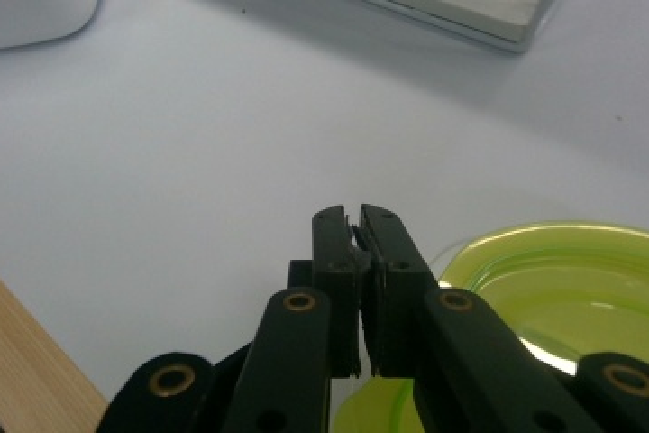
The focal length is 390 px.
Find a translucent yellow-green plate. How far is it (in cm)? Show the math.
Position in the image: (590, 285)
Edges: (564, 361), (599, 225)
Apparent span = √((599 − 564)² + (361 − 225)²) = 140 px
True span ≈ 4.4 cm
Depth = focal length × true span / apparent span = 390 × 4.4 / 140 = 12.3 cm
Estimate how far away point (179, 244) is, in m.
0.18
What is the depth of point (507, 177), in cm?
17.2
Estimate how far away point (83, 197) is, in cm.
20.4
